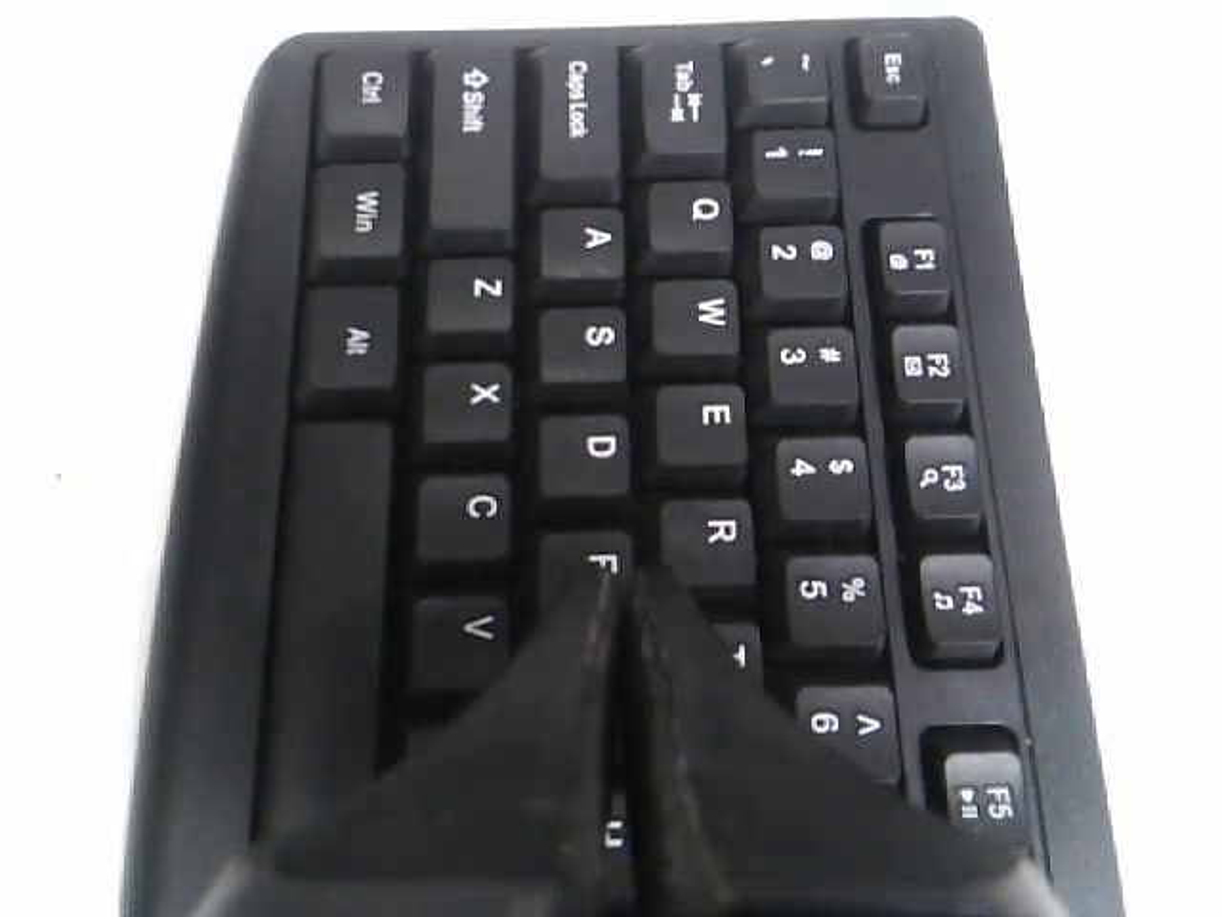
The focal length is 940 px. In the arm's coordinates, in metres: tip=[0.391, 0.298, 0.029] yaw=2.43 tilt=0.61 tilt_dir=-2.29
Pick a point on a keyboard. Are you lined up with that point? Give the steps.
Keyboard: at (608, 297)
Going straight down, the gripper lands at: (616, 682)
Gap right in the picture ≈ -0.002 m
Gap up in the picture ≈ 0.064 m
Picture right, in the arm's axes = (cos(yaw), sin(yaw)) = (cos(2.43), sin(2.43)) = (-0.757, 0.653)
Picture up, in the arm's axes = (-sin(yaw), cos(yaw)) = (-0.653, -0.757)
Move = gap right × picture right + gap up × picture up = -0.002 × (-0.757, 0.653) + 0.064 × (-0.653, -0.757) = (-0.040, -0.050) m
Target = tip + move = (0.391, 0.298) + (-0.040, -0.050) = (0.351, 0.248) m
Distance to move = √((-0.040)² + (-0.050)²) = 0.064 m
Lined up (within 0.02 m)? 0.064 ≥ 0.02, so no
